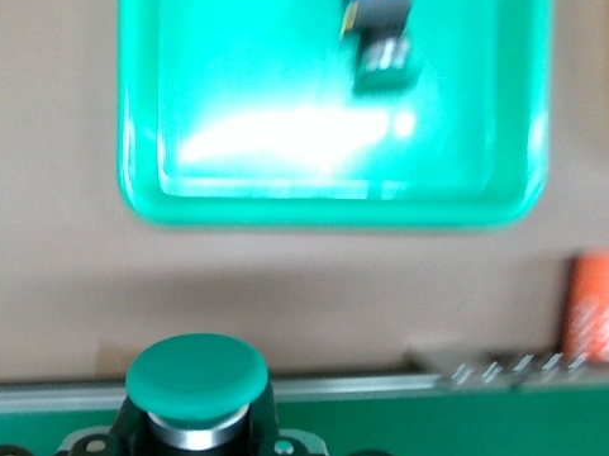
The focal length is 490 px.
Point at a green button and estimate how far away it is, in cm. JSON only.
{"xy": [190, 379], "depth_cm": 13.4}
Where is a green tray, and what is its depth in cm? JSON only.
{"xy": [247, 128], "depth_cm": 31.3}
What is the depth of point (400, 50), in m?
0.28
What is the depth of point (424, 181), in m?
0.31
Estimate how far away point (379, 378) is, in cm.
26.6
